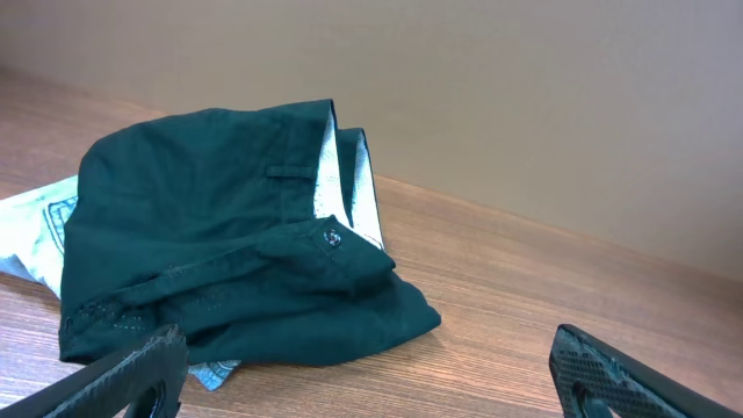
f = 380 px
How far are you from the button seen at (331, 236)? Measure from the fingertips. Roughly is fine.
8 in.
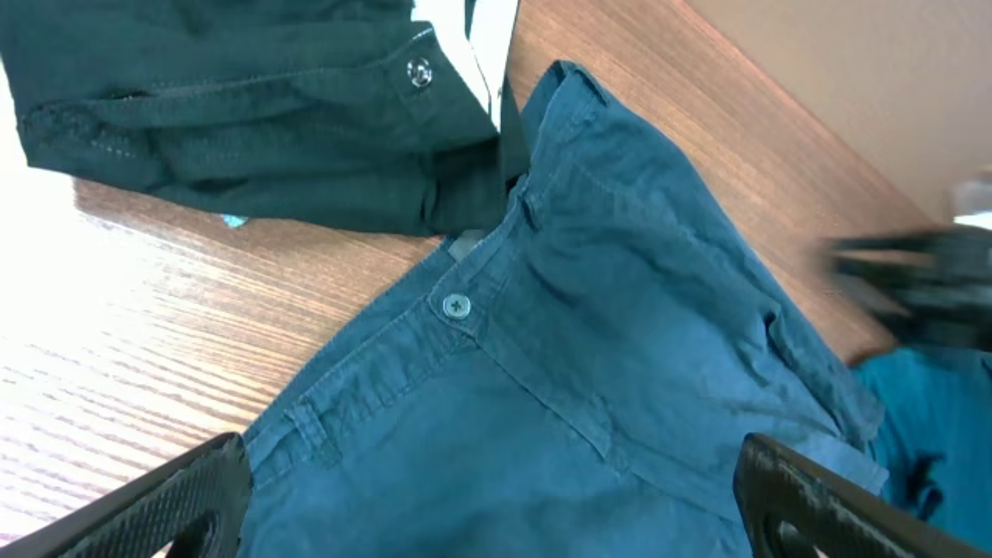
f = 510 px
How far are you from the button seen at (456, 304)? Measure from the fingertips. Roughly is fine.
9 in.
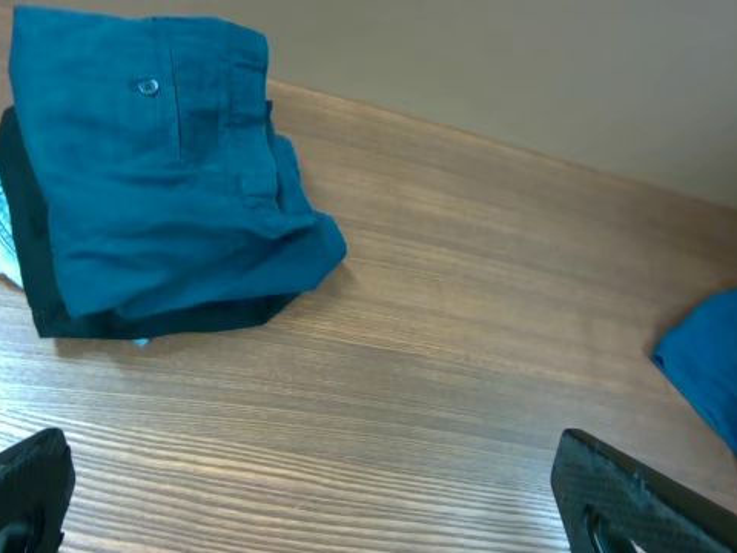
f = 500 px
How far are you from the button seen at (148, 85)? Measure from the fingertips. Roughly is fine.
16 in.
